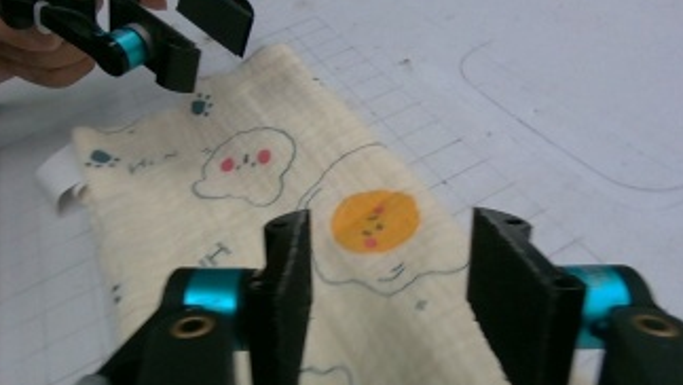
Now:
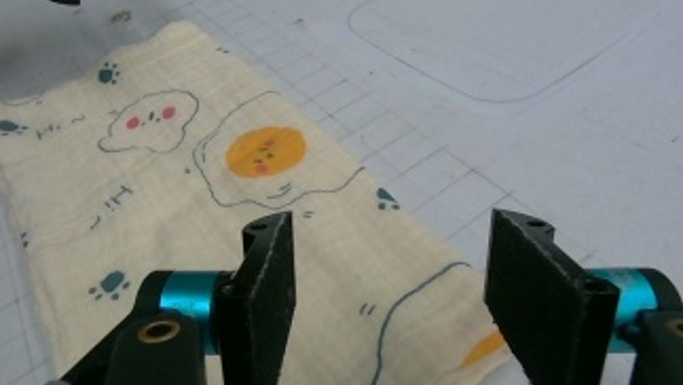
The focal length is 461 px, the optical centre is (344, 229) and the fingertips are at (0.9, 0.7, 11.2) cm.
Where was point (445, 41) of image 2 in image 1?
[574, 104]
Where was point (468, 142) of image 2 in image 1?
[608, 237]
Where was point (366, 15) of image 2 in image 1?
[481, 63]
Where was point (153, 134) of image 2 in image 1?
[249, 181]
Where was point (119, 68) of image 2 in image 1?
[212, 99]
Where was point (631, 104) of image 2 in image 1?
out of view
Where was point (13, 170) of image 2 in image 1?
[106, 208]
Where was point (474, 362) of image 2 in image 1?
out of view
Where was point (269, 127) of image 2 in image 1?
[378, 191]
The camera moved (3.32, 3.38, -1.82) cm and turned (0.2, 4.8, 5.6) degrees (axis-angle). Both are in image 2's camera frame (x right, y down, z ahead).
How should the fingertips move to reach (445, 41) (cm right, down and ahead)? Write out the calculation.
Same point in image 1: (574, 104)
Lens distortion: small
With the camera's turn undone = (574, 104) rotated by (-0.2, -4.8, -5.6) degrees = (515, 91)
Parallax in x = 515 - 445 = 70 px
Pixels from centre = 515 - 344 = 171 px
Depth = (focal length * move right - pixels from centre * move ahead) / parallax = (461 * 3.32 - 171 * (-1.82)) / 70 = (1530.52 - (-311.22)) / 70 = 1841.74 / 70 = 26.3 cm
Right of the camera = (x - centre x) * depth / focal length = (445 - 344) * 26.3 / 461 = 5.8 cm
Down from the camera = (y - centre y) * depth / focal length = (41 - 229) * 26.3 / 461 = -10.7 cm
Offset = (right, down, depth) - fingertips = (5.8, -10.7, 26.3) - (0.9, 0.7, 11.2) = (4.9, -11.4, 15.1) cm
Would the fingertips close on that exact spot? no
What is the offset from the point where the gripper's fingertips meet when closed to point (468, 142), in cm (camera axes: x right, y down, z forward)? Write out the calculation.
Same point in image 1: (608, 237)
Lens distortion: small
With the camera's turn undone = (608, 237) rotated by (-0.2, -4.8, -5.6) degrees = (559, 215)
Parallax in x = 559 - 468 = 91 px
Pixels from centre = 559 - 344 = 215 px
Depth = (focal length * move right - pixels from centre * move ahead) / parallax = (461 * 3.32 - 215 * (-1.82)) / 91 = (1530.52 - (-391.3)) / 91 = 1921.82 / 91 = 21.1 cm
Right of the camera = (x - centre x) * depth / focal length = (468 - 344) * 21.1 / 461 = 5.7 cm
Down from the camera = (y - centre y) * depth / focal length = (142 - 229) * 21.1 / 461 = -4.0 cm
Offset = (right, down, depth) - fingertips = (5.7, -4.0, 21.1) - (0.9, 0.7, 11.2) = (4.8, -4.7, 9.9) cm
Would the fingertips close on that exact spot? no
